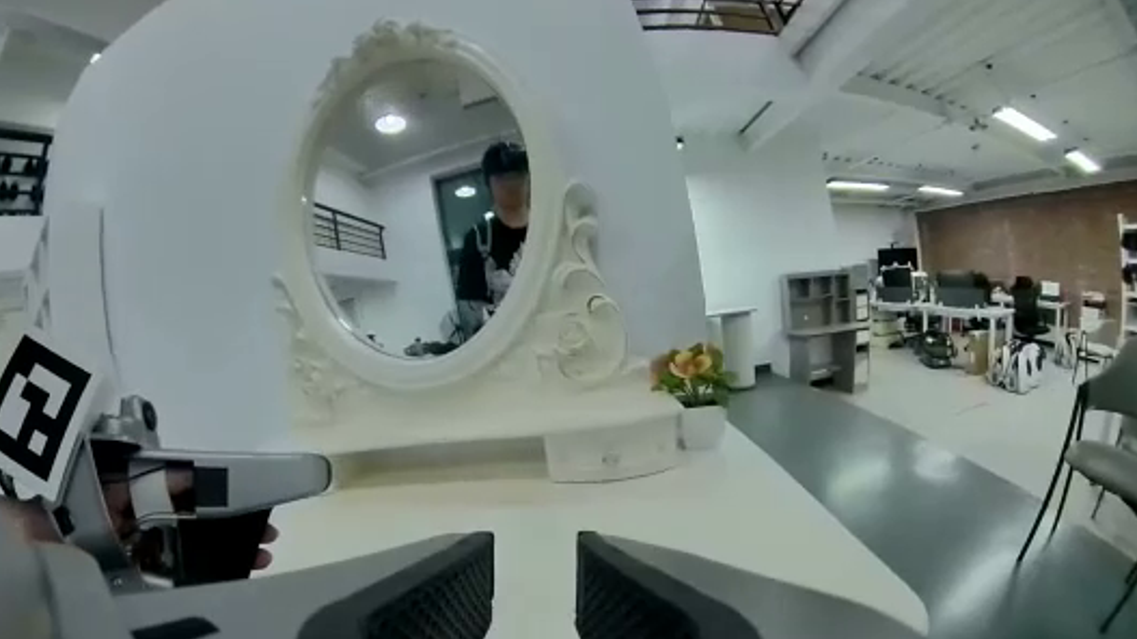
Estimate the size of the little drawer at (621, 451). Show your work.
Physical span ≈ 17.2 cm
Endpoints: (546, 462), (678, 443)
Span in the image = √((678 − 546)² + (462 − 443)²) = 133 px
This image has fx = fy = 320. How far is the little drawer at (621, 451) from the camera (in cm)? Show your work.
Depth = focal length × physical span / span in the image = 320 × 17.2 / 133 = 41.4 cm
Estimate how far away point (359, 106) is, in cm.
47.9
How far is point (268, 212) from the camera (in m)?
0.504
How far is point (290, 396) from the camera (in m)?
0.572
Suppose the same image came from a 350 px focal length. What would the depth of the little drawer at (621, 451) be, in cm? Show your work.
Depth = focal length × physical span / span in the image = 350 × 17.2 / 133 = 45.3 cm
